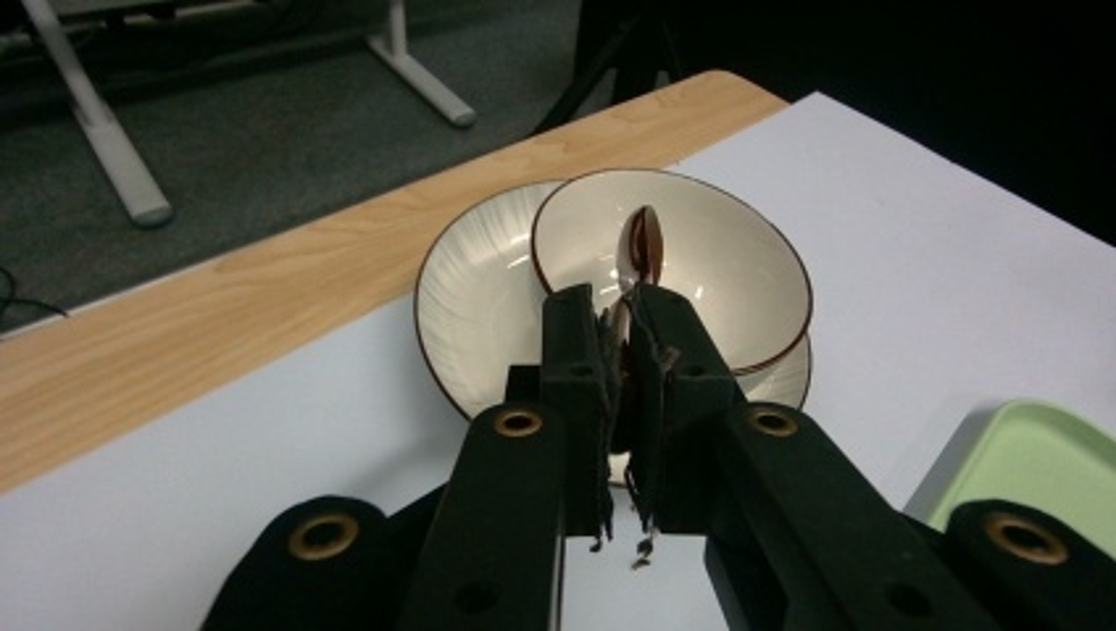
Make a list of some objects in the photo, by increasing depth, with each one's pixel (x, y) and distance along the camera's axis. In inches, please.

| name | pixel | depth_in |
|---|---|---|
| white bowl | [751, 290] | 9.7 |
| white bowl | [785, 382] | 9.8 |
| light green tray | [1051, 458] | 10.8 |
| white plate | [477, 295] | 10.9 |

